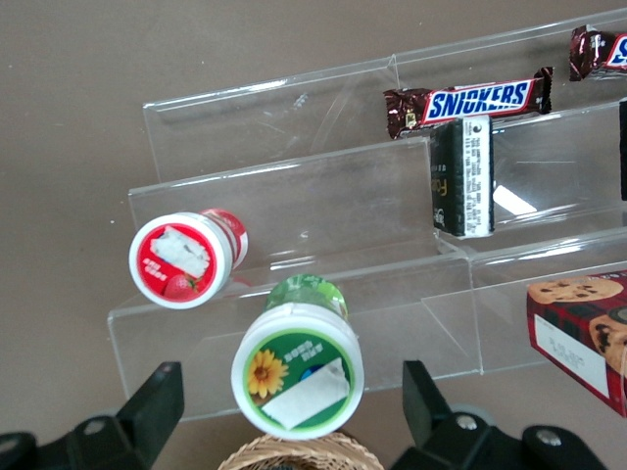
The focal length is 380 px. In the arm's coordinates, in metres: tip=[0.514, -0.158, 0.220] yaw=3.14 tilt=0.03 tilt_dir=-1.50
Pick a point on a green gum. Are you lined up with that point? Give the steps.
Green gum: pixel (297, 367)
Where the gripper would land: (294, 365)
Offset right in the picture ≈ 0.001 m
Offset up in the picture ≈ 0.000 m
Picture right, in the arm's axes = (cos(yaw), sin(yaw)) = (cos(3.14), sin(3.14)) = (-1.000, 0.002)
Picture up, in the arm's axes = (-sin(yaw), cos(yaw)) = (-0.002, -1.000)
Move = offset right * picture right + offset up * picture up = 0.001 * (-1.000, 0.002) + 0.000 * (-0.002, -1.000) = (-0.001, 0.000) m
New position = tip + move = (0.514, -0.158) + (-0.001, 0.000) = (0.513, -0.158) m
Distance to move = sqrt((-0.001)^2 + 0.000^2) = 0.001 m
Lined up (within 0.02 m)? 0.001 < 0.02, so yes
